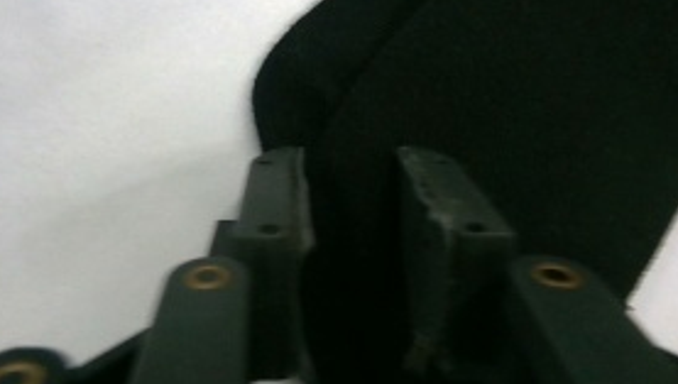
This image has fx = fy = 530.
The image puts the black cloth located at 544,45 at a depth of 0.12 m.
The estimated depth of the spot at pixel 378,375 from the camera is 0.09 m.
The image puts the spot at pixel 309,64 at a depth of 0.10 m.
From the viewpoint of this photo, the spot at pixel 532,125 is 0.12 m away.
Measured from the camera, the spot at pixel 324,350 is 0.09 m away.
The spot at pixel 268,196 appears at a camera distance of 0.08 m.
